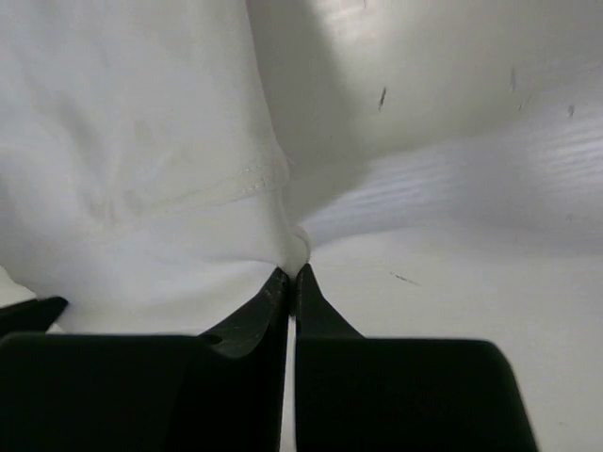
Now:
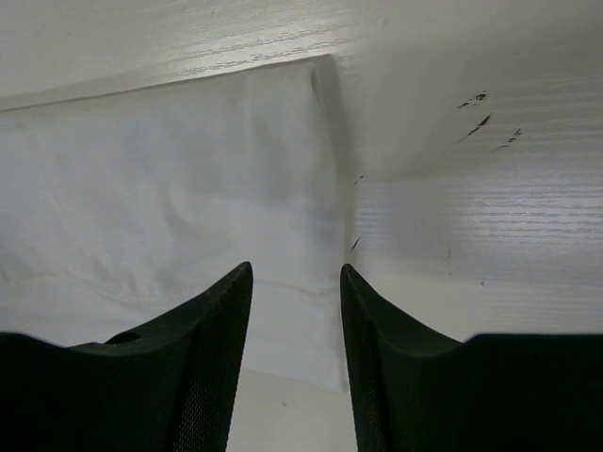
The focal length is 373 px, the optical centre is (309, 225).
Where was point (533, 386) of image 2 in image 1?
on the gripper
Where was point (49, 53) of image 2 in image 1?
out of view
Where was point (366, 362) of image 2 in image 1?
on the gripper
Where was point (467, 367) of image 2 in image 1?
on the gripper
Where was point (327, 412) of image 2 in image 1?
hidden
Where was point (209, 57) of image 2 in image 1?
out of view
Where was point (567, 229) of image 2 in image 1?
out of view
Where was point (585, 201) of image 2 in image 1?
out of view
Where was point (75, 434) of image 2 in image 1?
on the gripper
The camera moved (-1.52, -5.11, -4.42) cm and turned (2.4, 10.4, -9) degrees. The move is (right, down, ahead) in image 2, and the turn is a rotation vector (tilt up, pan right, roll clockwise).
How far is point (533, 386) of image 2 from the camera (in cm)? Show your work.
Same point in image 1: it moves with the camera, so can't triangulate
Estimated depth ≈ 3.2 cm
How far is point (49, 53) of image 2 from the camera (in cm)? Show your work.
Same point in image 1: out of view, so can't triangulate
Estimated depth ≈ 18.3 cm
